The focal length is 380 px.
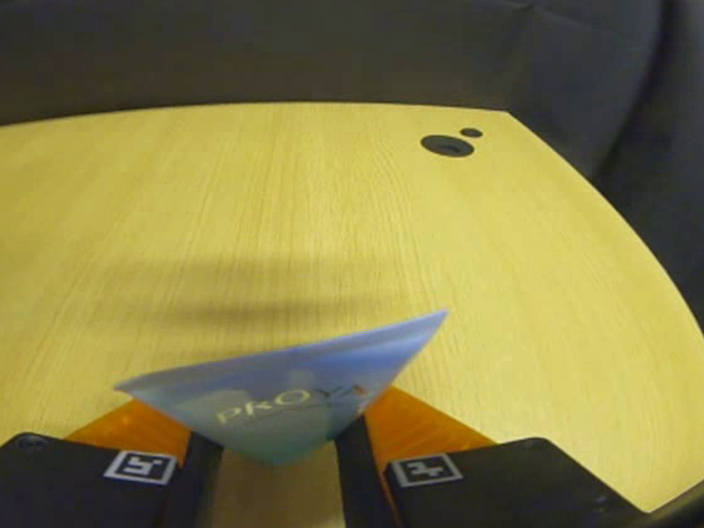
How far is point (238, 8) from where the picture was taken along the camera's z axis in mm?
301

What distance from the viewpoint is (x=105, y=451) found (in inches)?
2.60

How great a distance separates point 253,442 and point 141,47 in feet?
1.51

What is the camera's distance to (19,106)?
320 mm

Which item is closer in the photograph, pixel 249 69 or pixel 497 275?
pixel 497 275

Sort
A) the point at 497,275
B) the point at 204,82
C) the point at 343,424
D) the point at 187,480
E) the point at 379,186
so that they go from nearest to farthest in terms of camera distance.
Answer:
the point at 187,480
the point at 343,424
the point at 497,275
the point at 379,186
the point at 204,82

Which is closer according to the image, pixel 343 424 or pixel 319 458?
pixel 343 424

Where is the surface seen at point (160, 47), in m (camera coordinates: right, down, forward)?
(-0.207, -0.288, 0.323)

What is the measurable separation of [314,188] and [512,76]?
0.38 m

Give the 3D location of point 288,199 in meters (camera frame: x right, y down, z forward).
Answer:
(-0.046, -0.054, 0.275)

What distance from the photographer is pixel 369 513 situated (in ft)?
0.22

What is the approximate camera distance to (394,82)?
16.97 inches

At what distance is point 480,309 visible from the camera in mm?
213

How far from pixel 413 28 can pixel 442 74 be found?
87 millimetres

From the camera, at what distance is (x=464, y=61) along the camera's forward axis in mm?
402

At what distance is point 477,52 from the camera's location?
388 mm

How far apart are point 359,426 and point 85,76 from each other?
511mm
